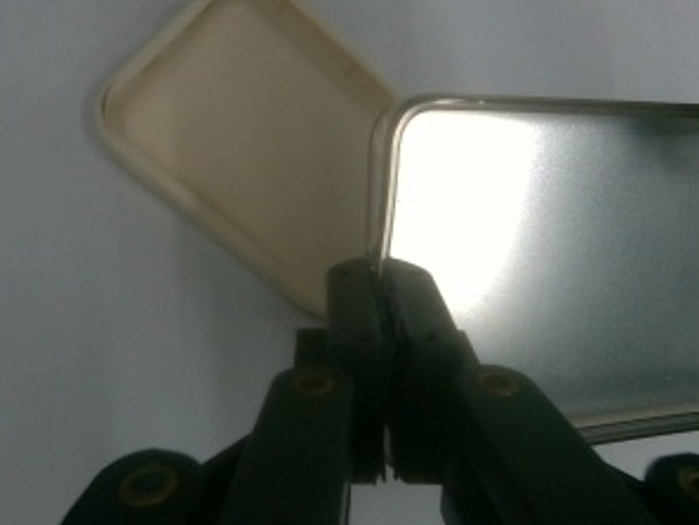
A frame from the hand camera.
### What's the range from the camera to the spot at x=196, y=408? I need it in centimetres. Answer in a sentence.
That's 15.0 centimeters.

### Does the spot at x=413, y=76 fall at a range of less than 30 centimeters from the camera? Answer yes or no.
Yes

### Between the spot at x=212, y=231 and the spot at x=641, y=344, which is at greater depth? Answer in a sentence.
I think the spot at x=212, y=231.

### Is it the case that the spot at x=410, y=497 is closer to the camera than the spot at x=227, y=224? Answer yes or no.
No

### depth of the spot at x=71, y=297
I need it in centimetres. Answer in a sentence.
I'd estimate 13.8 centimeters.

